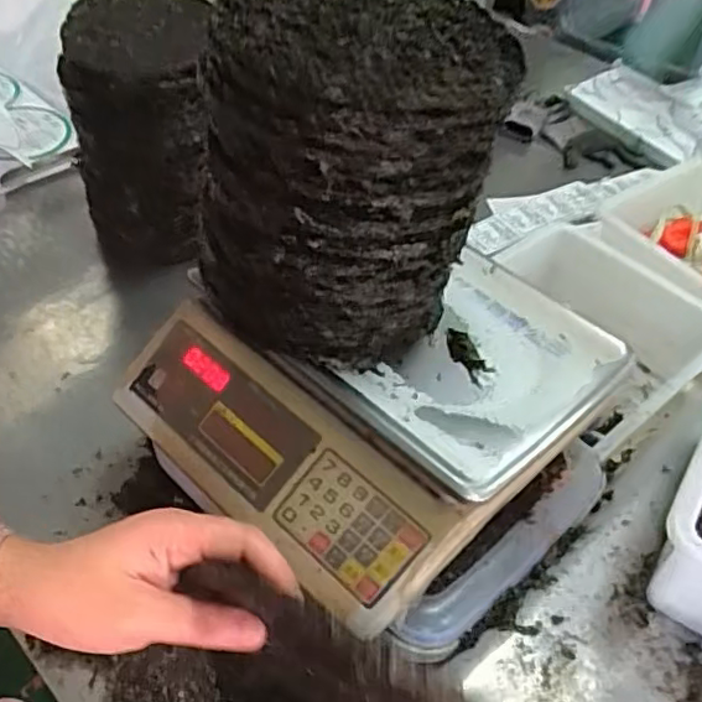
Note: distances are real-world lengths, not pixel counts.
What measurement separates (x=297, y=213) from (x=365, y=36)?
0.125 m

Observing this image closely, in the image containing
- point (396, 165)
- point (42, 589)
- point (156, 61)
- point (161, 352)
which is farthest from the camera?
point (156, 61)

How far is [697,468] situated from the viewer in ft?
1.944

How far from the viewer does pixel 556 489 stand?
682 millimetres

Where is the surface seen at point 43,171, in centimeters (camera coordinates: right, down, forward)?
(-49.7, -28.5, 114.0)

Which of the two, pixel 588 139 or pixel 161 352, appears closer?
pixel 161 352

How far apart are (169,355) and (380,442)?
217 mm

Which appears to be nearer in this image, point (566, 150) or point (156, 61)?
point (156, 61)

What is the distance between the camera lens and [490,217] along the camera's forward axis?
4.088 ft

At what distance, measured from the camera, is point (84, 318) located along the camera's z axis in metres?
0.977

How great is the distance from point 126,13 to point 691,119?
3.642ft

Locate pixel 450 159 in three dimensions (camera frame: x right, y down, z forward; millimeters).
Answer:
(60, -120, 498)

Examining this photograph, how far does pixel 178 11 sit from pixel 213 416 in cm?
60.6

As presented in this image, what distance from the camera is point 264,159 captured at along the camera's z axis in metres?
0.486

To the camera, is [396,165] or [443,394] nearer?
[396,165]

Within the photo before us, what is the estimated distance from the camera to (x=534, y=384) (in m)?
0.595

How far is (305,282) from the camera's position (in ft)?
1.721

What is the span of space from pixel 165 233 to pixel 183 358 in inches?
17.59

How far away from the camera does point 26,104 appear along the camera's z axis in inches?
49.34

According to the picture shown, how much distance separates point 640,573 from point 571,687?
13.4 centimetres

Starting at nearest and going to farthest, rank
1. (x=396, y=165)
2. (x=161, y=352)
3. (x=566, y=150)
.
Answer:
(x=396, y=165)
(x=161, y=352)
(x=566, y=150)

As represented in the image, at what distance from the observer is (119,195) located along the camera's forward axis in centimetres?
98.6

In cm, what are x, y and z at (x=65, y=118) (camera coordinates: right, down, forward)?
(-48.9, -38.8, 121.8)
